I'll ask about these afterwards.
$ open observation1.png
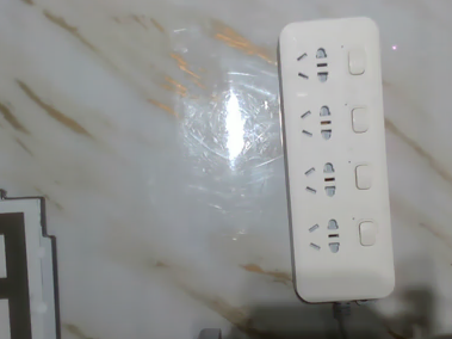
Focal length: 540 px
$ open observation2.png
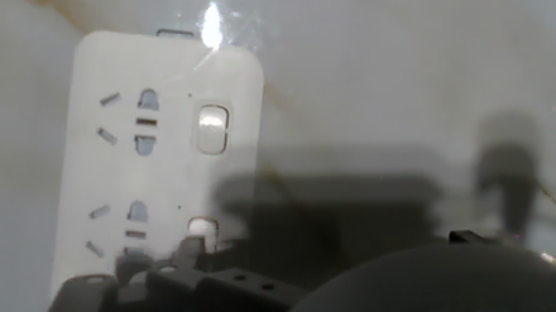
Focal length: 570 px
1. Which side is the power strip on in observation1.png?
right
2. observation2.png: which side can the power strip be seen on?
left
